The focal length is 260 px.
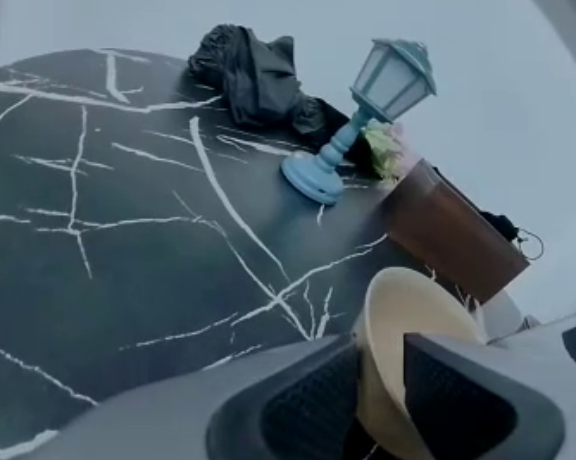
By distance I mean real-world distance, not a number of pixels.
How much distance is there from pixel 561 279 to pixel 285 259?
4.061 feet

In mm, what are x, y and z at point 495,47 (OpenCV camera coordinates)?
(458, -441, 391)

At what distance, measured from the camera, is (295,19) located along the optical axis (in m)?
0.481

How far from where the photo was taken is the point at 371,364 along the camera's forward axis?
0.351 feet

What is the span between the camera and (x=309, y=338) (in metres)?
0.142

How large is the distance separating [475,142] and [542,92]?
24.7cm

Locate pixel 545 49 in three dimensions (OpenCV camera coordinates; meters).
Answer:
(0.609, -0.466, 0.344)

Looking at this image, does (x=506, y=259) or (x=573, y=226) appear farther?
(x=573, y=226)

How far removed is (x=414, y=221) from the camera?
280 millimetres

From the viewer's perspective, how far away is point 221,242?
0.162 metres

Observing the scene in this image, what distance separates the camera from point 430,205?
265 mm

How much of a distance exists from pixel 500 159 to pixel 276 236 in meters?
0.691

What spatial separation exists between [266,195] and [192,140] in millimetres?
80

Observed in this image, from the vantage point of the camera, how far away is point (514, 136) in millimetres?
485

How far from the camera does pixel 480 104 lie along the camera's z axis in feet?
1.549

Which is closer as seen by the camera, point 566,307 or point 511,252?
point 511,252

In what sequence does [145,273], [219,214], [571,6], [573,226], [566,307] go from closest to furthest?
[145,273] → [219,214] → [571,6] → [573,226] → [566,307]

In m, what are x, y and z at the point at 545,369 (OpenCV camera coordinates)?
(0.074, 0.047, 0.049)

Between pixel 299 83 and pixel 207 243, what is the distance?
0.970 ft

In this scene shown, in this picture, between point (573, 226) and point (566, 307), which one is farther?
point (566, 307)

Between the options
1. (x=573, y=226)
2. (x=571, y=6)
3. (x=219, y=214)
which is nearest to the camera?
(x=219, y=214)

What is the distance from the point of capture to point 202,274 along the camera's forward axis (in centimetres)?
14.0

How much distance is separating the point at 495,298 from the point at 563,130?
22.75 inches
